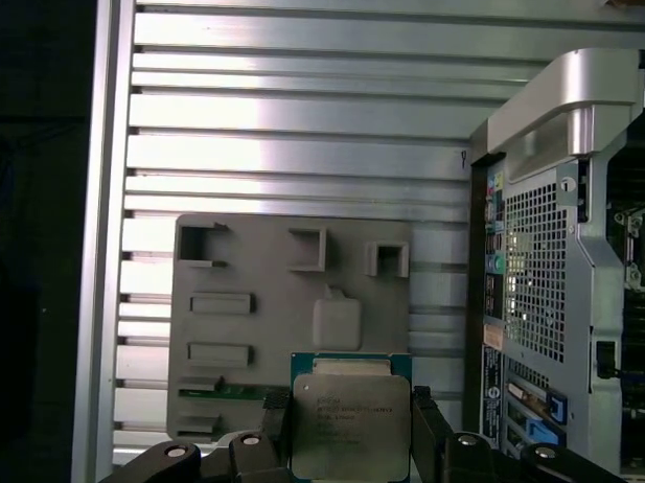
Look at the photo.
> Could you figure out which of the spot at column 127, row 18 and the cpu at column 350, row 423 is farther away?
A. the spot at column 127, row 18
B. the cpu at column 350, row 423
A
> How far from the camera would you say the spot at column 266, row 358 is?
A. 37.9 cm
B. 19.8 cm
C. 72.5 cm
A
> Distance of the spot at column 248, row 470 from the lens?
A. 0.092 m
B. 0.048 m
A
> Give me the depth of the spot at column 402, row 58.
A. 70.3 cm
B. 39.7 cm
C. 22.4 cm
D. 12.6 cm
B
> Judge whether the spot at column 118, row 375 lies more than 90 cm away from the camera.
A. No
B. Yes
A
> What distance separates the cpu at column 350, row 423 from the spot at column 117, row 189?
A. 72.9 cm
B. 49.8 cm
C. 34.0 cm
C
